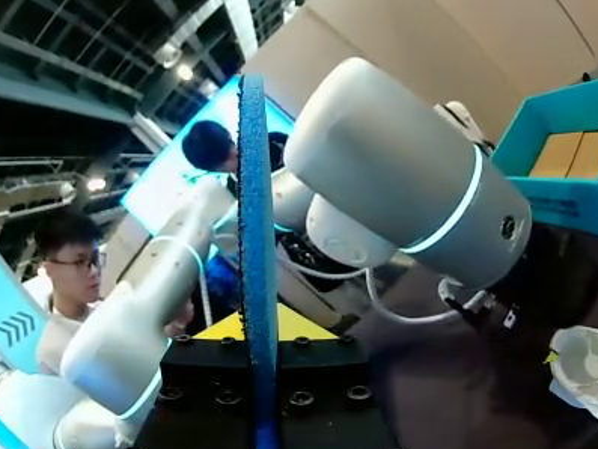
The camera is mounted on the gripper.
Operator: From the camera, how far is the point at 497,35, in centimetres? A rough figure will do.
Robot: The point at 497,35 sits about 167 centimetres away.
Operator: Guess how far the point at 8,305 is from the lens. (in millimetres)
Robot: Close to 1589 millimetres.
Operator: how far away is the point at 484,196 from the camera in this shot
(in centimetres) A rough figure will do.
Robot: 19 centimetres, roughly.
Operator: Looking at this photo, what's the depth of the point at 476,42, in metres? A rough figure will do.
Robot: Around 1.81 metres.
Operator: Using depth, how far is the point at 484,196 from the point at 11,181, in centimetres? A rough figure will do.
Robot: Roughly 863 centimetres in a straight line.
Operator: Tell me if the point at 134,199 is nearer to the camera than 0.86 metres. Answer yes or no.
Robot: no
